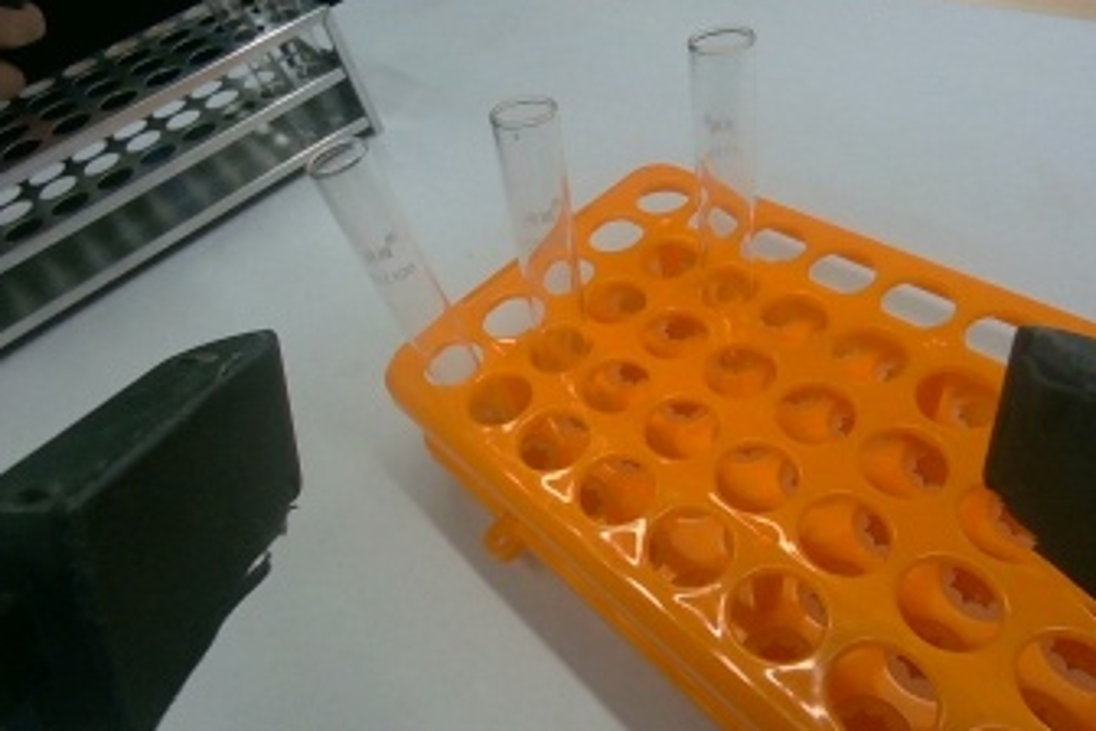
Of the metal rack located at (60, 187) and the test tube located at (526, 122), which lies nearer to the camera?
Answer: the test tube
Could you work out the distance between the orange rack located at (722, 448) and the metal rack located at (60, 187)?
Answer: 36.8 centimeters
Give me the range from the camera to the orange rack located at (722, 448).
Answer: 16.5 centimeters
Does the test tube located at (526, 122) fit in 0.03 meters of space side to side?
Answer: yes
